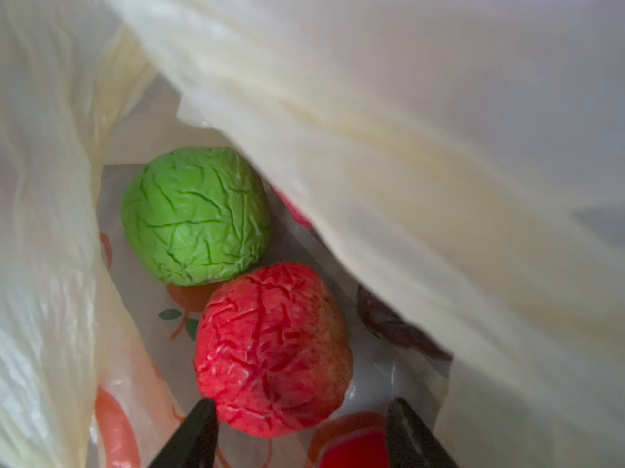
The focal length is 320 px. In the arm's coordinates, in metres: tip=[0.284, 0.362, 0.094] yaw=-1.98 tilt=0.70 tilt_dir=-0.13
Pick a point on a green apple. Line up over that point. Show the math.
Green apple: pixel (196, 222)
Spot straight below the gripper: (323, 398)
Error right in the image ≈ -0.048 m
Error up in the image ≈ 0.057 m
Image right, in the arm's axes = (cos(yaw), sin(yaw)) = (cos(-1.98), sin(-1.98)) = (-0.398, -0.917)
Image up, in the arm's axes = (-sin(yaw), cos(yaw)) = (0.917, -0.398)
Move = error right * image right + error up * image up = -0.048 * (-0.398, -0.917) + 0.057 * (0.917, -0.398) = (0.071, 0.021) m
Target = tip + move = (0.284, 0.362) + (0.071, 0.021) = (0.355, 0.383) m
Distance to move = sqrt(0.071^2 + 0.021^2) = 0.074 m
Lined up already (within 0.02 m)? 0.074 >= 0.02, so no
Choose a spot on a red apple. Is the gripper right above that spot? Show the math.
Red apple: pixel (272, 348)
Spot straight below the gripper: (323, 398)
Error right in the image ≈ -0.017 m
Error up in the image ≈ 0.016 m
Image right, in the arm's axes = (cos(yaw), sin(yaw)) = (cos(-1.98), sin(-1.98)) = (-0.398, -0.917)
Image up, in the arm's axes = (-sin(yaw), cos(yaw)) = (0.917, -0.398)
Move = error right * image right + error up * image up = -0.017 * (-0.398, -0.917) + 0.016 * (0.917, -0.398) = (0.021, 0.009) m
Target = tip + move = (0.284, 0.362) + (0.021, 0.009) = (0.305, 0.371) m
Distance to move = sqrt(0.021^2 + 0.009^2) = 0.023 m
Lined up (within 0.02 m)? 0.023 >= 0.02, so no
